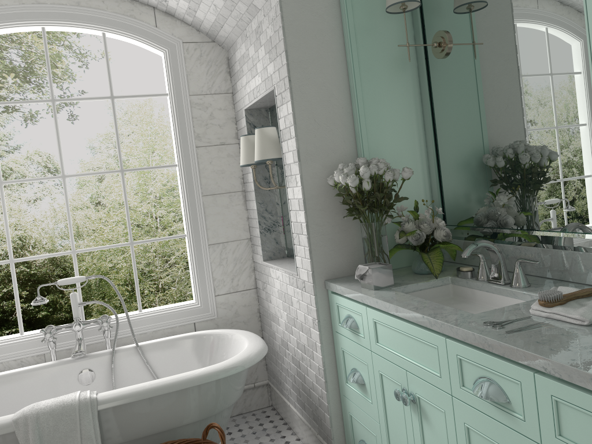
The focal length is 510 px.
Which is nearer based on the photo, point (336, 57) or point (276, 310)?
point (336, 57)

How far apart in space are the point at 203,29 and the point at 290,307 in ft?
6.84

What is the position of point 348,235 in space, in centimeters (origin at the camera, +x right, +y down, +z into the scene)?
(30, 19, 287)

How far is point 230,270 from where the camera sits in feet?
12.7

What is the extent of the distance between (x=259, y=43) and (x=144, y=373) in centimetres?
224

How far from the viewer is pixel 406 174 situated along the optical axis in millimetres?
2527

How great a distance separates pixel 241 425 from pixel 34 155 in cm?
612

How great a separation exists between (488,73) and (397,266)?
1.14 m

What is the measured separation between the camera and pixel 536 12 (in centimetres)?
216

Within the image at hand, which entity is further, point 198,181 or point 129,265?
point 129,265

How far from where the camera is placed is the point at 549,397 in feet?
4.61

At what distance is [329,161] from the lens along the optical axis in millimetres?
2832

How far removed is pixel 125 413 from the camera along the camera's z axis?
261 cm

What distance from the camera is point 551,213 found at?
7.27ft

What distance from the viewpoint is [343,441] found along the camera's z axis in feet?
9.34

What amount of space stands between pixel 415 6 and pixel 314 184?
1089 millimetres

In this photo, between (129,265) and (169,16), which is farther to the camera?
(129,265)

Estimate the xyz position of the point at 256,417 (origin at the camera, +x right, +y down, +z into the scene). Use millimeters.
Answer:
(-294, 1611, 3799)

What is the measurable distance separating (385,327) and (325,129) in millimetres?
1133

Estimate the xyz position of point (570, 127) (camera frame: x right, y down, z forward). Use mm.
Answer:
(1112, -295, 2071)

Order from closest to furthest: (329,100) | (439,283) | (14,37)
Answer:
(439,283) < (329,100) < (14,37)

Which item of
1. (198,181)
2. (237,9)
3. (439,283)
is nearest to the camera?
(439,283)

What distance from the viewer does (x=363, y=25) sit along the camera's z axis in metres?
2.85
